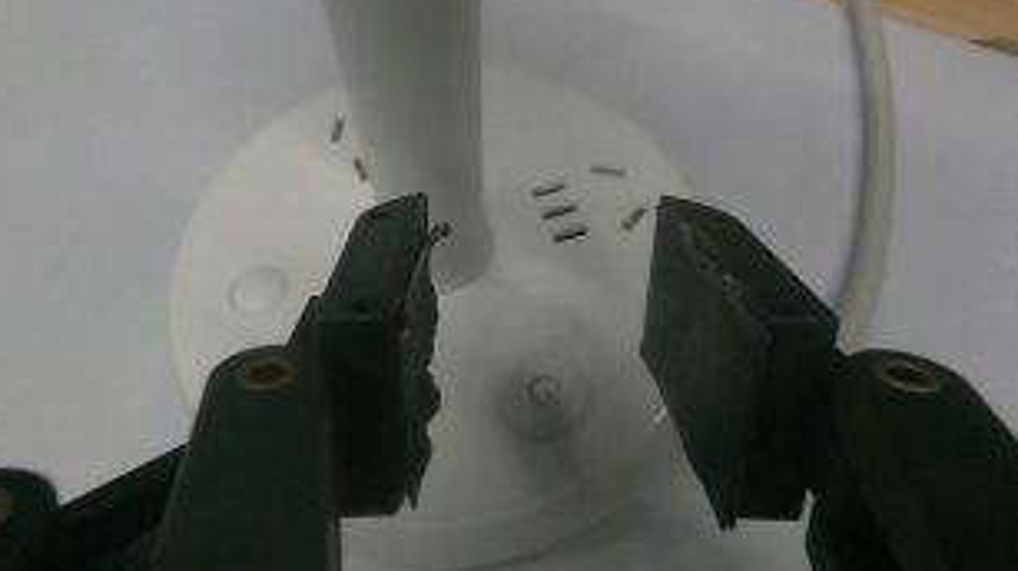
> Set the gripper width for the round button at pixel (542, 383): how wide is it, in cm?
about 1.6 centimetres
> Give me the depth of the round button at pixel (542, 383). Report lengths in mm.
about 136 millimetres
